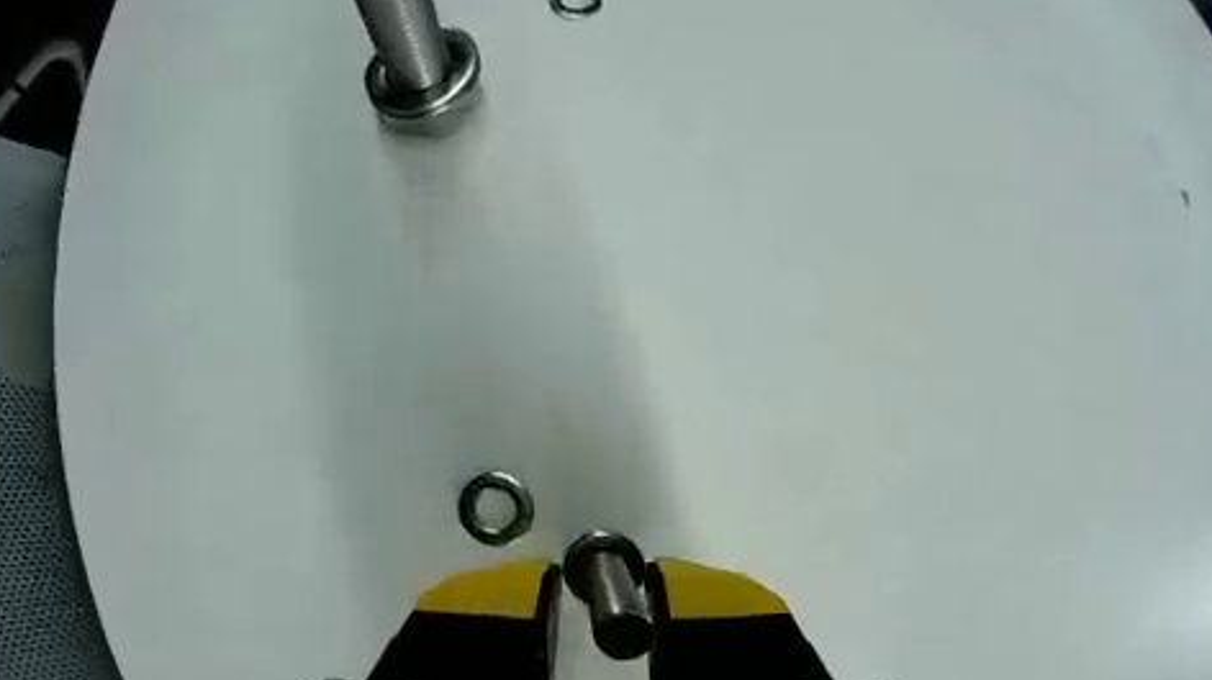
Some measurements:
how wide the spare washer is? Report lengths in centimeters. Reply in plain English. 2.0cm
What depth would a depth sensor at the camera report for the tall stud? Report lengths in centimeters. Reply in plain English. That's 11.2cm.
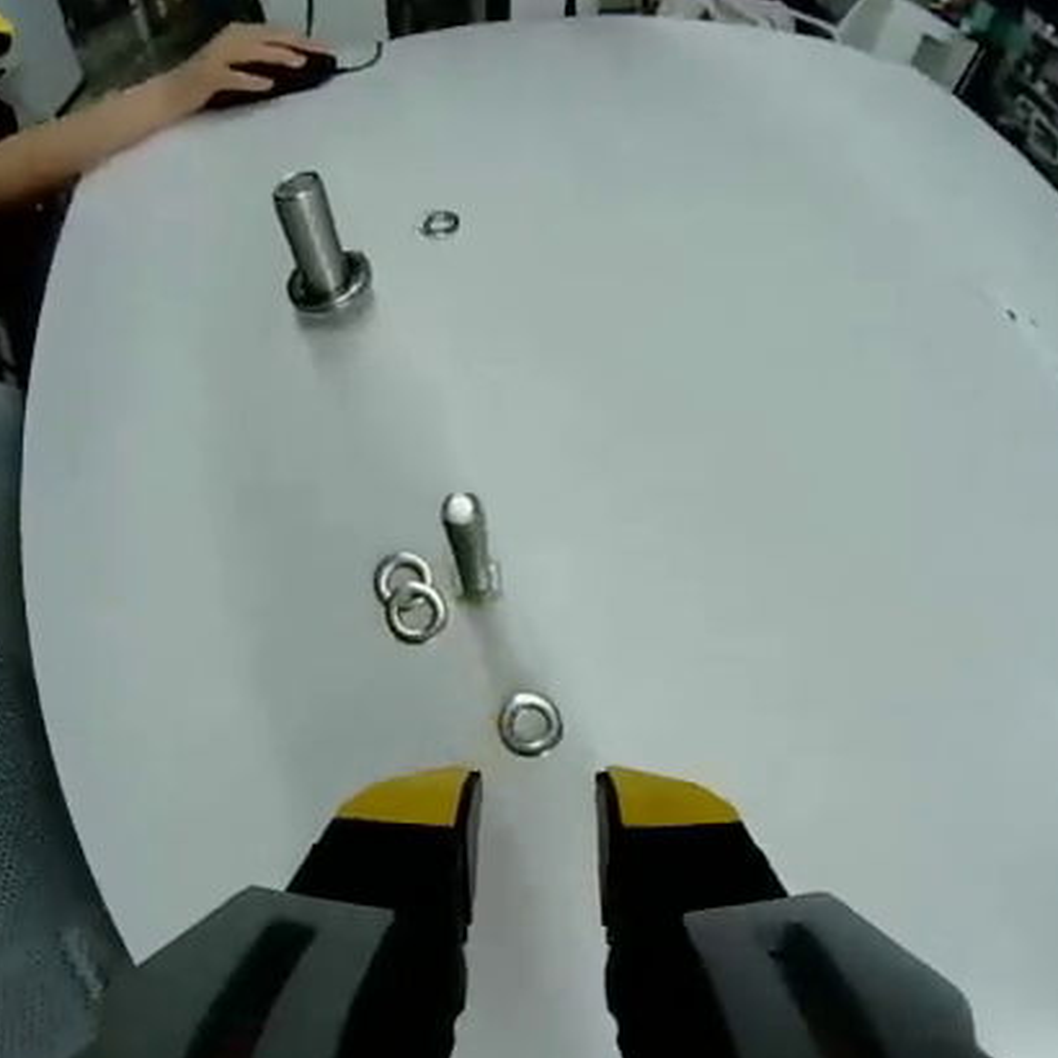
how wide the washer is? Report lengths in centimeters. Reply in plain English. 2.0cm
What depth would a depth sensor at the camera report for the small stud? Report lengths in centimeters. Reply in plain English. That's 12.2cm.
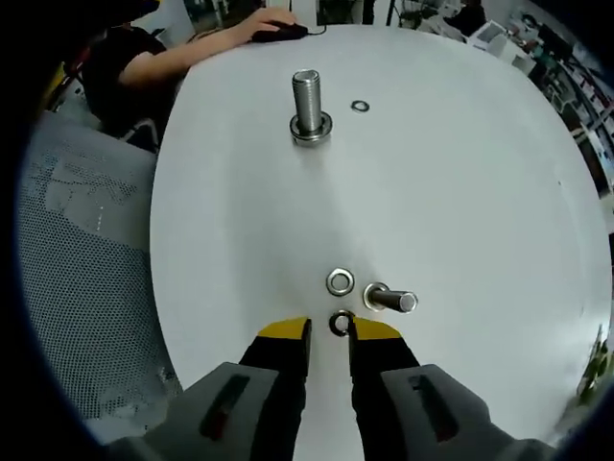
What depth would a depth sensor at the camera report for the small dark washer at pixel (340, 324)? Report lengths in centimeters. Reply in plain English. That's 12.9cm.
